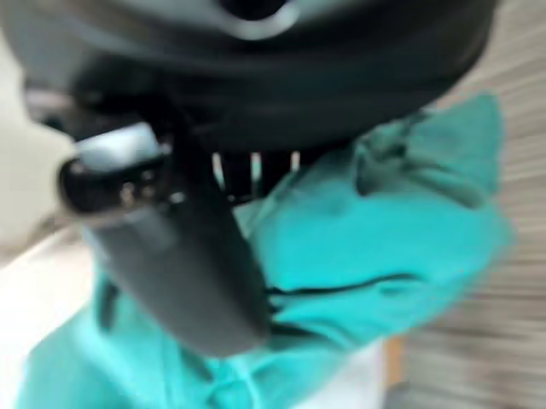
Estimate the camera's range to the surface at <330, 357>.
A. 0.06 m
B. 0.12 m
B

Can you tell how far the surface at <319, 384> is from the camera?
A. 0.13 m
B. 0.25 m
A

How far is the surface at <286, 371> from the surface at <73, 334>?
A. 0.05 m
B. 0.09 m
B

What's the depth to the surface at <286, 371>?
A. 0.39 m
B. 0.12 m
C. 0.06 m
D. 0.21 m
B

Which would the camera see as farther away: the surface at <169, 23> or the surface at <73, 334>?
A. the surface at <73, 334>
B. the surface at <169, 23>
A

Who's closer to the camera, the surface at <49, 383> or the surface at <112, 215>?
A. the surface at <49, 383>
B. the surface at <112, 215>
B

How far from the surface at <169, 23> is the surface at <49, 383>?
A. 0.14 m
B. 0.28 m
A

